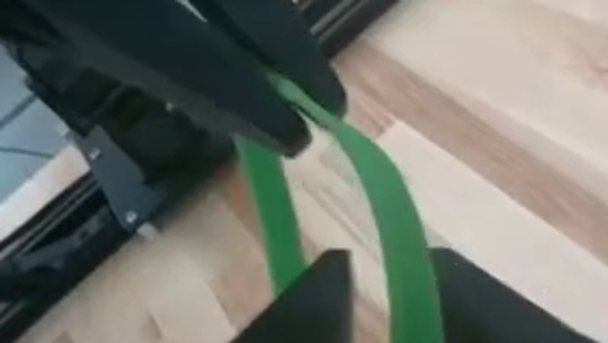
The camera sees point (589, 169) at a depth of 39.1 cm.
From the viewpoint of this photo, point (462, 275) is 9.4 cm away.
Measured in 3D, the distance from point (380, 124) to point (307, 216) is 8.5 cm.
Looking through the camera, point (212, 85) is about 8.5 cm away.
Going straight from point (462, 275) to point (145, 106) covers 45.6 cm.
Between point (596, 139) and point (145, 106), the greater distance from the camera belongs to point (145, 106).
